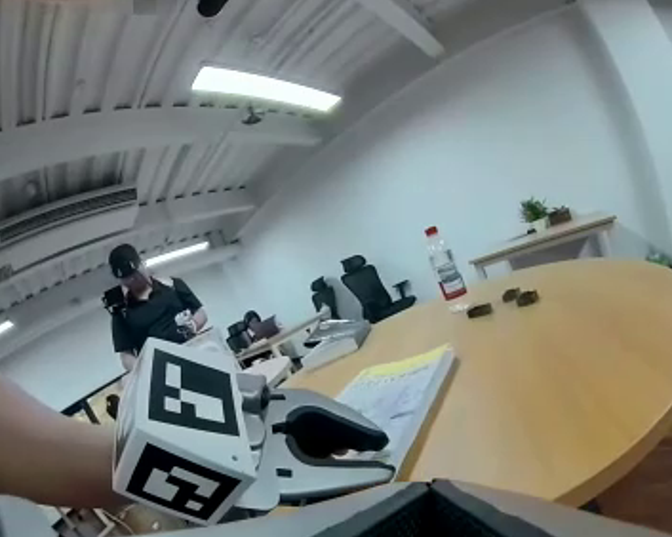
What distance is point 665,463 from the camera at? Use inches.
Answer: approx. 16.8 inches
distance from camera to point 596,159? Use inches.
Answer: approx. 71.2 inches
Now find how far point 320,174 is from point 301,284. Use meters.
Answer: approx. 1.677 meters
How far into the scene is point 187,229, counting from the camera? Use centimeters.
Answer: approx. 509.0 centimeters
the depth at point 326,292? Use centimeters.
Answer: approx. 412.2 centimeters
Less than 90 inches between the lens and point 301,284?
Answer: no
